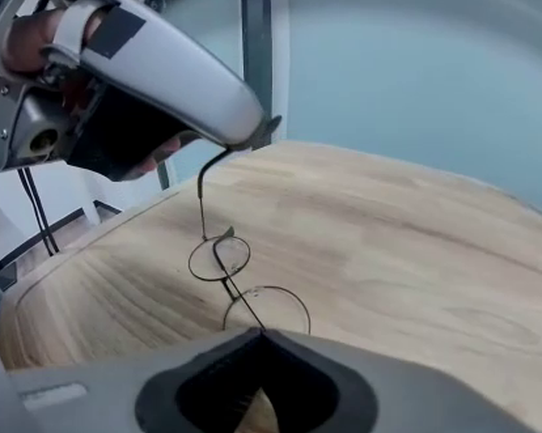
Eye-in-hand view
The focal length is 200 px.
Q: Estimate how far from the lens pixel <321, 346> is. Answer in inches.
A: 3.1 inches
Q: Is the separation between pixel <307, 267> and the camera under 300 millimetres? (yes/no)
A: yes
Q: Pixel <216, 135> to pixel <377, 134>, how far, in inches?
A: 42.5 inches
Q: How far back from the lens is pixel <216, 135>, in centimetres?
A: 7.9 centimetres
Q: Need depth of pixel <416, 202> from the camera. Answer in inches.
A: 12.8 inches
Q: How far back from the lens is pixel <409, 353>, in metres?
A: 0.113 metres
